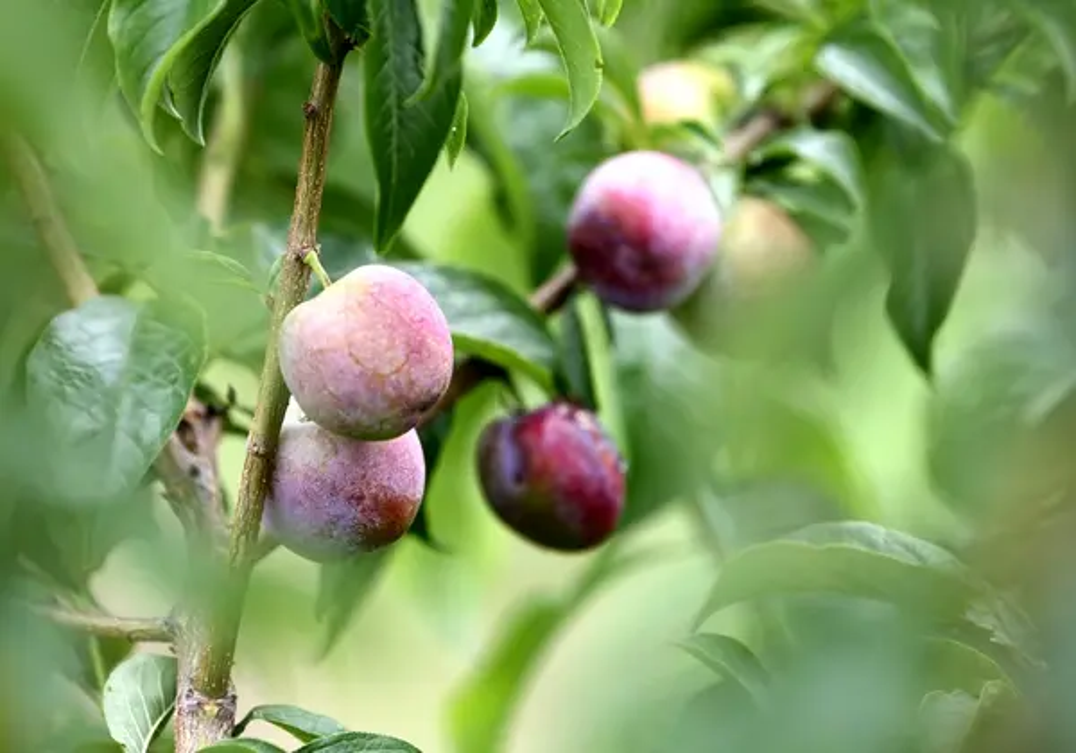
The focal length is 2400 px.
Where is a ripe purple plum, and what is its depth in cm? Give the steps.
Location: (368, 354)
Edge pixels: (303, 409), (433, 298)
Apparent size = sqrt((433 - 303)^2 + (409 - 298)^2) = 171 px
Real size: about 4.3 cm
Distance = focal length * real size / apparent size = 2400 * 4.3 / 171 = 60.4 cm
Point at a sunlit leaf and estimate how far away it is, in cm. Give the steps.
Location: (861, 576)
Edge pixels: (728, 562), (1005, 605)
Apparent size = sqrt((1005 - 728)^2 + (605 - 562)^2) = 280 px
Real size: about 7.4 cm
Distance = focal length * real size / apparent size = 2400 * 7.4 / 280 = 63.4 cm
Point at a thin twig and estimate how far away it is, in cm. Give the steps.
Location: (112, 624)
Edge pixels: (38, 612), (173, 635)
Apparent size = sqrt((173 - 38)^2 + (635 - 612)^2) = 137 px
Real size: about 3.8 cm
Distance = focal length * real size / apparent size = 2400 * 3.8 / 137 = 66.6 cm
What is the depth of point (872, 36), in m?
0.87
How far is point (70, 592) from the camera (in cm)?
71.7
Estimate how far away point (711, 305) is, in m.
0.89
